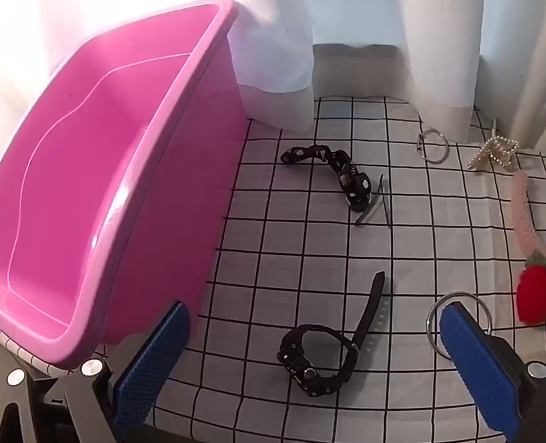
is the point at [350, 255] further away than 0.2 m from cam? Yes
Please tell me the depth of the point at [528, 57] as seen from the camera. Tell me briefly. Depth: 0.212 m.
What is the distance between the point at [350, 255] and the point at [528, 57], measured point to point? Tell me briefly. Around 0.301 m.
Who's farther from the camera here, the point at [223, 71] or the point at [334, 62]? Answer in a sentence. The point at [334, 62] sits farther back.
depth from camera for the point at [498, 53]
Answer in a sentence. I'd estimate 0.262 m.
